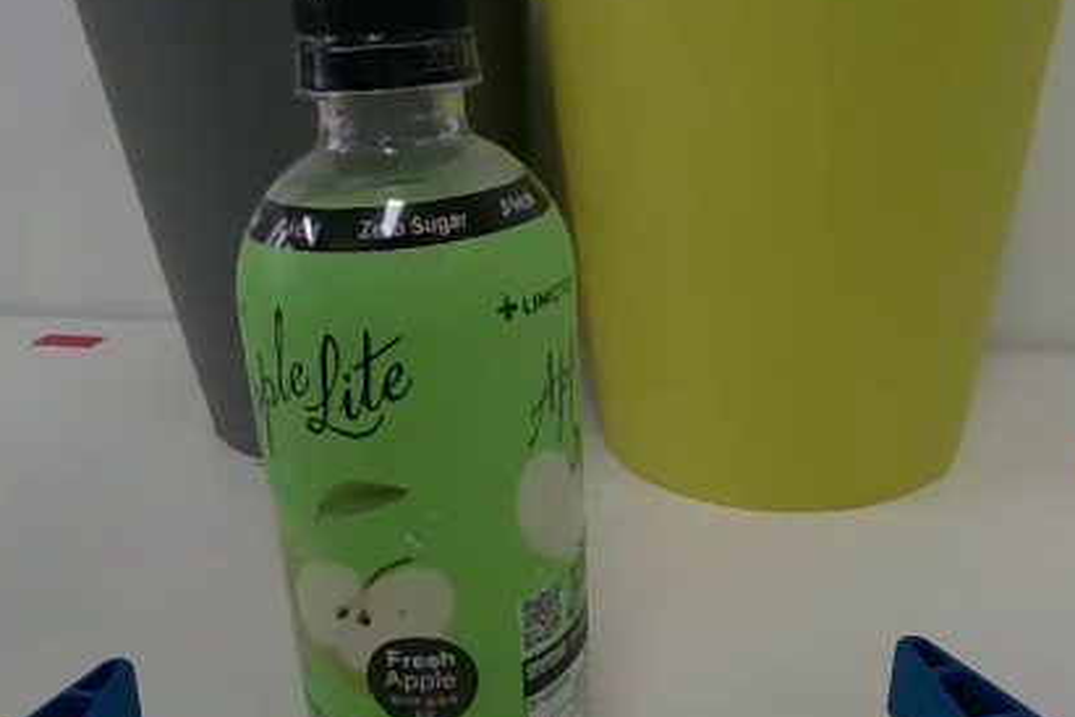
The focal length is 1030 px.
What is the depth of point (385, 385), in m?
0.169
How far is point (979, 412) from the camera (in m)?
0.463
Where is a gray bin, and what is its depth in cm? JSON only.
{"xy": [192, 40], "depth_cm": 36.8}
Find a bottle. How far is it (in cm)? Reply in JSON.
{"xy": [409, 331], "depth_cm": 16.5}
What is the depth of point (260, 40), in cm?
36.1
